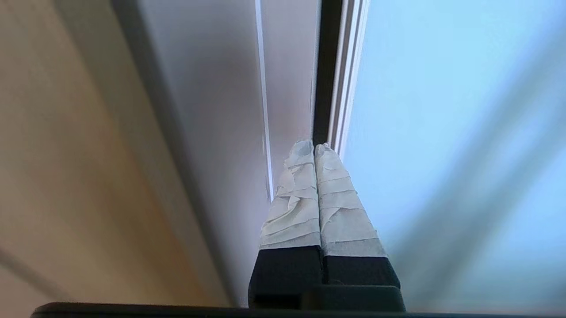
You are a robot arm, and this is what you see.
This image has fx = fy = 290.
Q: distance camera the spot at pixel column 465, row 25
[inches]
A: Around 9.1 inches.
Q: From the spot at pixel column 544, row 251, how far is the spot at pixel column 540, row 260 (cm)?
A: Approximately 4.2 centimeters.
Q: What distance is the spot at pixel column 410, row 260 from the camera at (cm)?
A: The spot at pixel column 410, row 260 sits about 55.6 centimeters away.
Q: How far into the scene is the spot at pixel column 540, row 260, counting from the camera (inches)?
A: I'd say 22.4 inches.
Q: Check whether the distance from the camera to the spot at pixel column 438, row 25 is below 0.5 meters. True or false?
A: true
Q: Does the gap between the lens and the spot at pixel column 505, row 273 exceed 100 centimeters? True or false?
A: false
